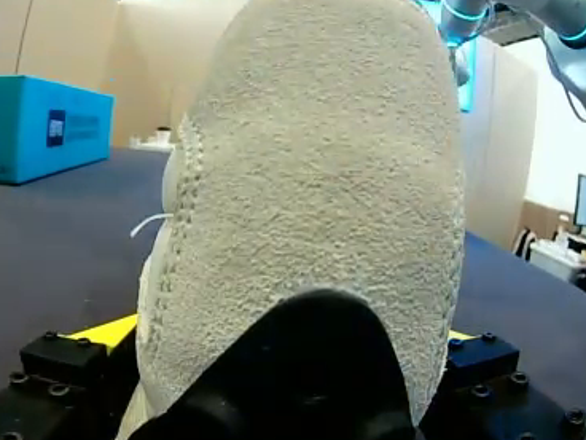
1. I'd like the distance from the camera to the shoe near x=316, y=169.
In camera coordinates, the shoe near x=316, y=169 has a depth of 58 mm.
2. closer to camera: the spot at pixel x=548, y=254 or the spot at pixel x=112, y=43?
Between the spot at pixel x=548, y=254 and the spot at pixel x=112, y=43, the one closer to the camera is the spot at pixel x=548, y=254.
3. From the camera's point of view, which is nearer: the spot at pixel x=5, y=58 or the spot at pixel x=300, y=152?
Of the spot at pixel x=5, y=58 and the spot at pixel x=300, y=152, the camera is closer to the spot at pixel x=300, y=152.
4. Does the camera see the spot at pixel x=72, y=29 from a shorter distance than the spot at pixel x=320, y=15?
No.
